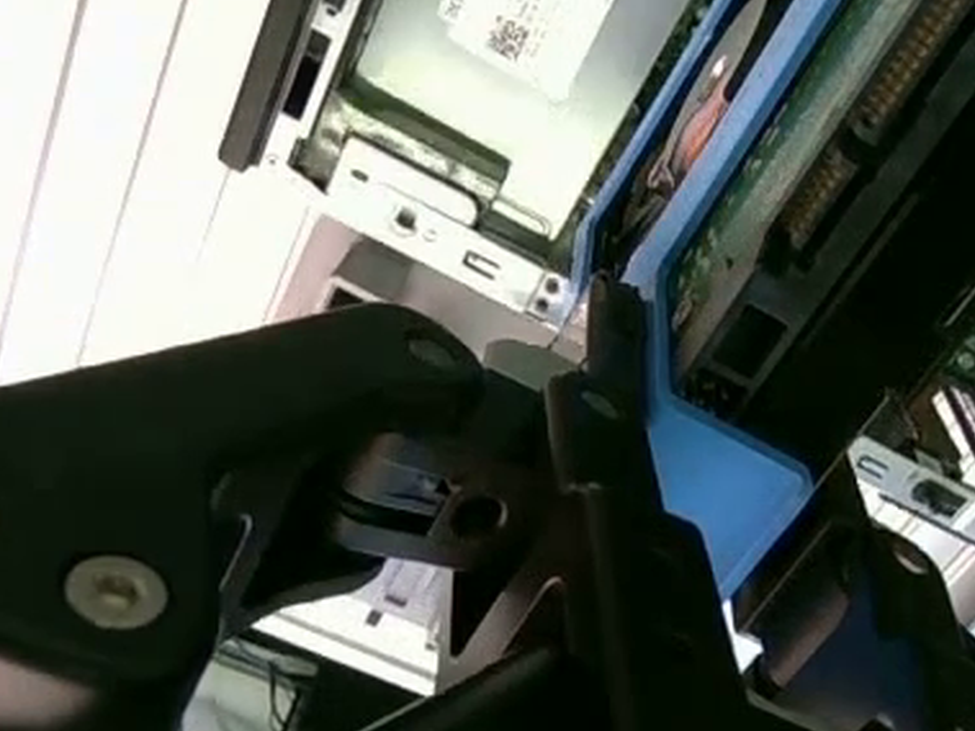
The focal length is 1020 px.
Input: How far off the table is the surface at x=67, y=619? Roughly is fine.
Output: ~42 centimeters
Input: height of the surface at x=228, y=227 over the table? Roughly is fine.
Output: ~0 centimeters
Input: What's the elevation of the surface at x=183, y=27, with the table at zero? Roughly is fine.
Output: ~0 centimeters
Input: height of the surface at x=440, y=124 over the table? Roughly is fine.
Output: ~16 centimeters
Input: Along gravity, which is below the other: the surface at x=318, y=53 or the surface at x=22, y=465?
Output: the surface at x=318, y=53
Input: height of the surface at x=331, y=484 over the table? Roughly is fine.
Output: ~38 centimeters
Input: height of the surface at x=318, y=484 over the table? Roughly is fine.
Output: ~38 centimeters
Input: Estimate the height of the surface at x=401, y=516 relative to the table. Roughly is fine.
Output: ~38 centimeters
